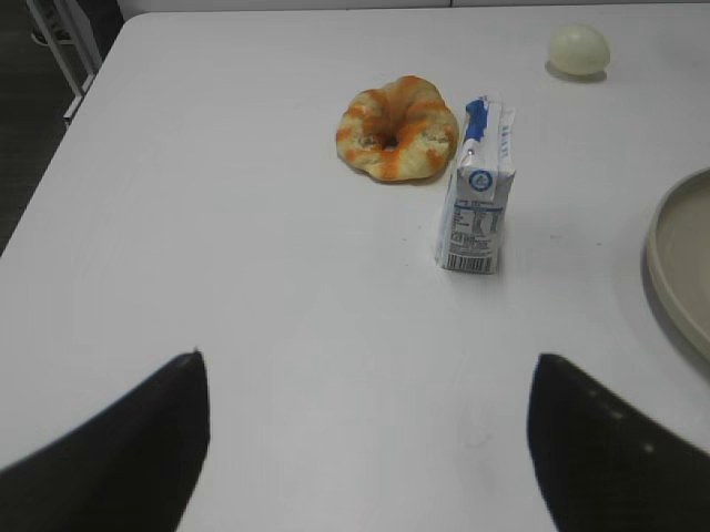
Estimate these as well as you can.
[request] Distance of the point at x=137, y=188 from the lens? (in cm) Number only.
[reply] 44.8
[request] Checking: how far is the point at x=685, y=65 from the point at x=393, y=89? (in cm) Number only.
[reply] 30.7
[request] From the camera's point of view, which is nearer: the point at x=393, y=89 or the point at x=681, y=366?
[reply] point at x=681, y=366
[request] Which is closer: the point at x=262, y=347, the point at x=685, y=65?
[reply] point at x=262, y=347
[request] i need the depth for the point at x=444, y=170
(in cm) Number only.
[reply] 45.7
